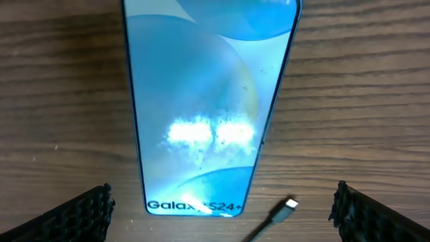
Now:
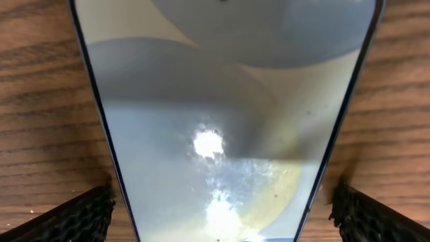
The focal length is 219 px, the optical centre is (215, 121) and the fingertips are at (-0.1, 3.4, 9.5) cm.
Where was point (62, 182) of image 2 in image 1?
[85, 122]
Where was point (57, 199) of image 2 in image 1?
[78, 137]
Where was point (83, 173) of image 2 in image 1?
[103, 114]
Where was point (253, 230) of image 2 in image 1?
[226, 159]
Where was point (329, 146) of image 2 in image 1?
[275, 95]
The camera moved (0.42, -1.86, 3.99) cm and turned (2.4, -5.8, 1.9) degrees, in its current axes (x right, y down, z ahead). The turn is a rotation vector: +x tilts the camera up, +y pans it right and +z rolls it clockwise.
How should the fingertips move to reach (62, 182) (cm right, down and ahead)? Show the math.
Same point in image 1: (85, 122)
Lens distortion: small
With the camera's turn undone = (85, 122) rotated by (-2.4, 5.8, -1.9) degrees = (113, 135)
Shift in x = 113 - 62 = 51 px
Pixels from centre = 113 - 215 = -102 px
Depth = (focal length · move right - pixels from centre · move ahead) / shift = (219 · 0.42 - (-102) · 3.99) / 51 = (91.98 - (-406.98)) / 51 = 498.96 / 51 = 9.8 cm
Right of the camera = (x - centre x) · depth / focal length = (62 - 215) · 9.8 / 219 = -6.8 cm
Down from the camera = (y - centre y) · depth / focal length = (182 - 121) · 9.8 / 219 = 2.7 cm
Offset = (right, down, depth) - fingertips = (-6.8, 2.7, 9.8) - (-0.1, 3.4, 9.5) = (-6.7, -0.7, 0.3) cm
If I closed now, would that point be between the fingertips? no
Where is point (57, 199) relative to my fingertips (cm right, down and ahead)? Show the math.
Same point in image 1: (78, 137)
Lens distortion: small
With the camera's turn undone = (78, 137) rotated by (-2.4, 5.8, -1.9) degrees = (107, 149)
Shift in x = 107 - 57 = 50 px
Pixels from centre = 107 - 215 = -108 px
Depth = (focal length · move right - pixels from centre · move ahead) / shift = (219 · 0.42 - (-108) · 3.99) / 50 = (91.98 - (-430.92)) / 50 = 522.9 / 50 = 10.5 cm
Right of the camera = (x - centre x) · depth / focal length = (57 - 215) · 10.5 / 219 = -7.6 cm
Down from the camera = (y - centre y) · depth / focal length = (199 - 121) · 10.5 / 219 = 3.7 cm
Offset = (right, down, depth) - fingertips = (-7.6, 3.7, 10.5) - (-0.1, 3.4, 9.5) = (-7.5, 0.3, 1.0) cm
If I closed now, would that point be between the fingertips? no
